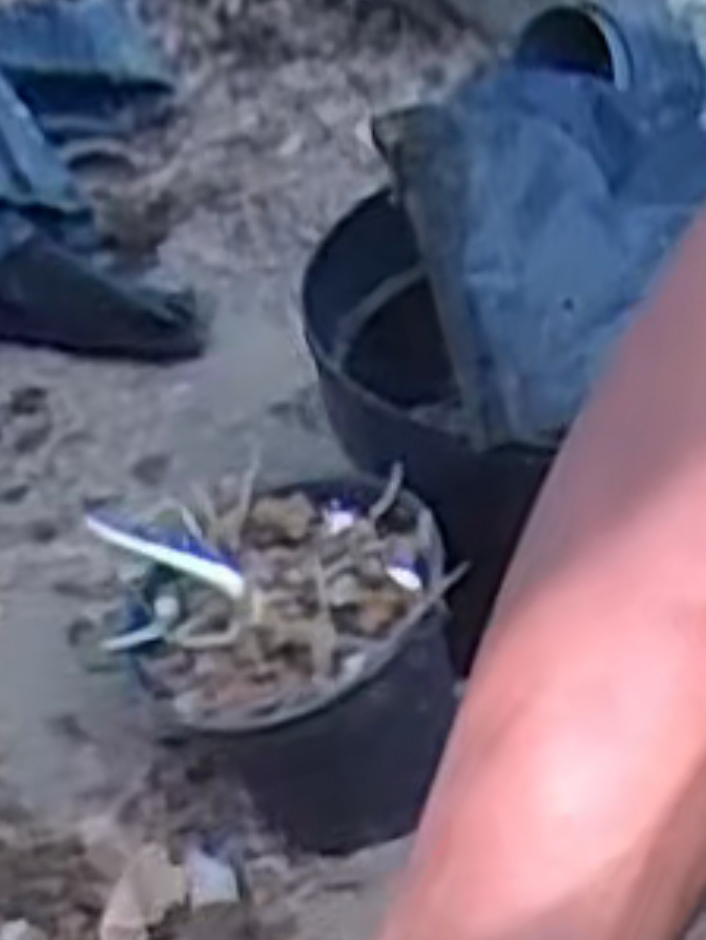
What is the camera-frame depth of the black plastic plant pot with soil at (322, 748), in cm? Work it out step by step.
Edge pixels: (313, 479), (313, 855)
Real size parallel to the image plane ~ 14.1 cm
Size in pixels = 855 - 479 = 376 px
Focal length ~ 2040 px
Depth = focal length * real size / size in pixels = 2040 * 14.1 / 376 = 76.5 cm
